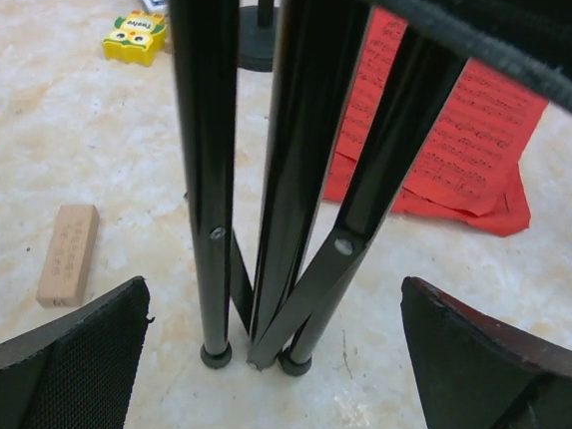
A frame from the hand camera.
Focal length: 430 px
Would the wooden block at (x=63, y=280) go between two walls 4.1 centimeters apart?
yes
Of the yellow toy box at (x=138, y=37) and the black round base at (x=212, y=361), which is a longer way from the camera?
The yellow toy box, by depth.
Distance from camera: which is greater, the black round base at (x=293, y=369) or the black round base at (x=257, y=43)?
I think the black round base at (x=257, y=43).
